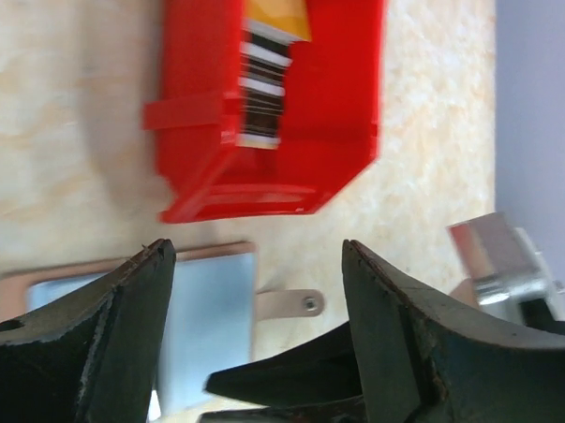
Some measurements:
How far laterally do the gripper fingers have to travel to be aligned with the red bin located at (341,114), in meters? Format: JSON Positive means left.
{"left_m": -0.053}

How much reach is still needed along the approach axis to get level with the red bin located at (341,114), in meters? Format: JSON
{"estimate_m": 0.125}

